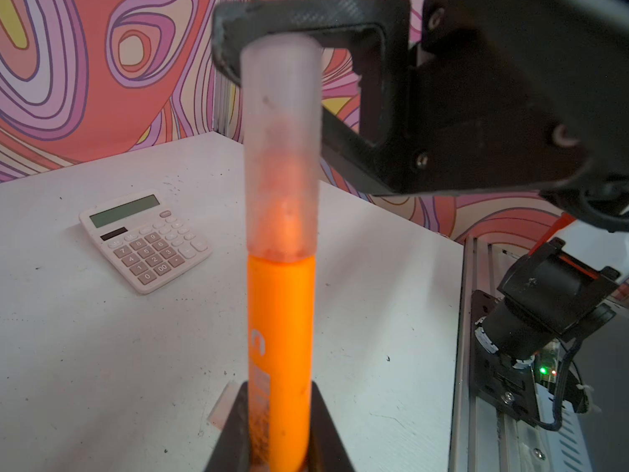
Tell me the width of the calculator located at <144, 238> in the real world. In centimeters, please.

Approximately 11 centimeters.

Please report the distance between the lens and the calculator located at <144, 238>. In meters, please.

Approximately 0.39 meters.

